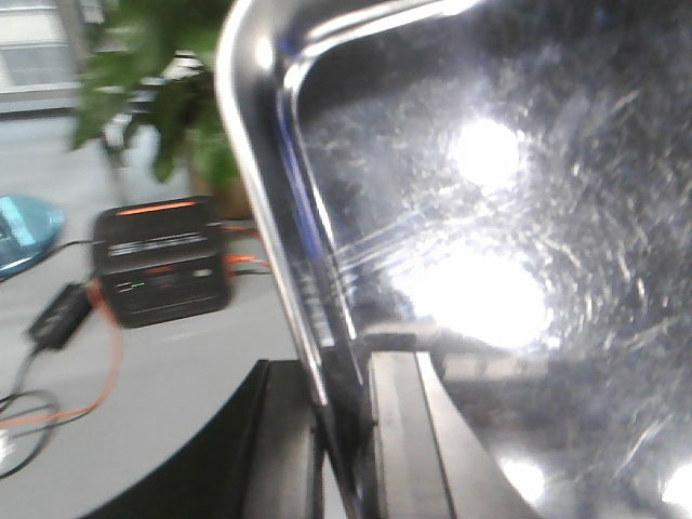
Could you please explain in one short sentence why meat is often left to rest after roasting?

Resting lets the juices settle back into the meat so that it stays moist when sliced.

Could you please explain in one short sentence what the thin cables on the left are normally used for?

They are normally used to carry electrical power or data between devices.

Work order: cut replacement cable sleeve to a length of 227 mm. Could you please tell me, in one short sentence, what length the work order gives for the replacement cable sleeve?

The work order gives a length of 227 mm.

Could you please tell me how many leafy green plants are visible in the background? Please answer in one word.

One

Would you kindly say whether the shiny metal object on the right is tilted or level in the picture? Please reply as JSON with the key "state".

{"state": "tilted"}

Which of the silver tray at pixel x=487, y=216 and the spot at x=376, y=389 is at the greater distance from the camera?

The silver tray at pixel x=487, y=216.

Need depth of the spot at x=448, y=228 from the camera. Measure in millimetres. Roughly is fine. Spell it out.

One hundred thirty-three millimetres.

